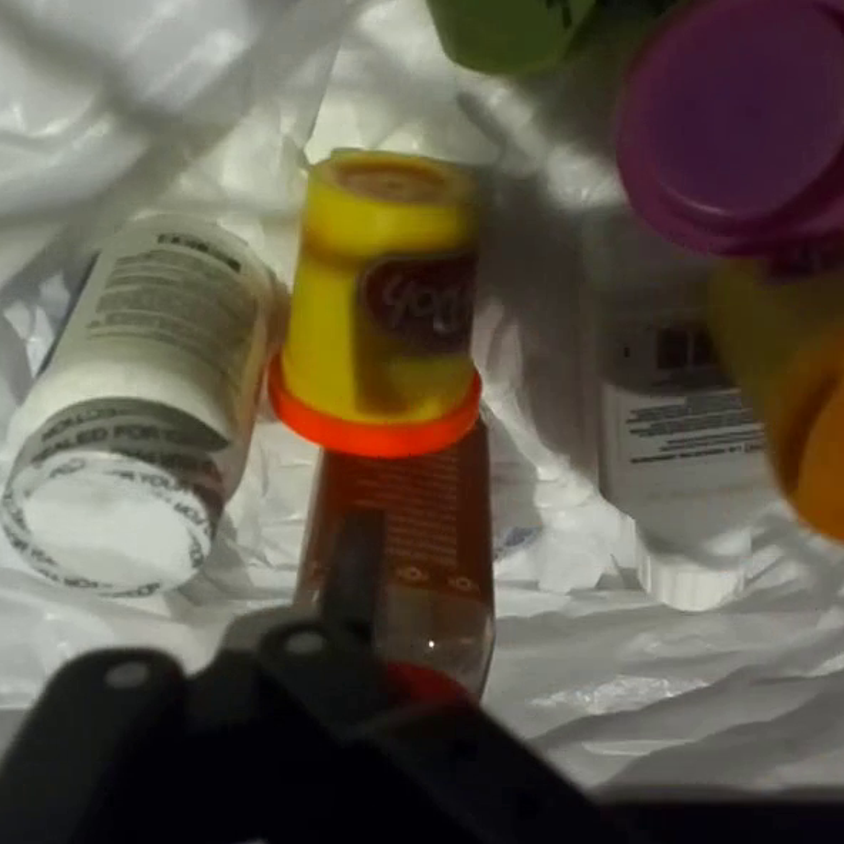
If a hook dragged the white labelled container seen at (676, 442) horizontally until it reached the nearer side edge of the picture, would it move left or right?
Right
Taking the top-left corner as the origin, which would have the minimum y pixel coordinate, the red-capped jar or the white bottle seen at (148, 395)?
The white bottle
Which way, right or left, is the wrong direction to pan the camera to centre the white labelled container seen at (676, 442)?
Left
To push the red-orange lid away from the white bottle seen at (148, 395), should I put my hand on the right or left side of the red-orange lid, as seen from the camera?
Left
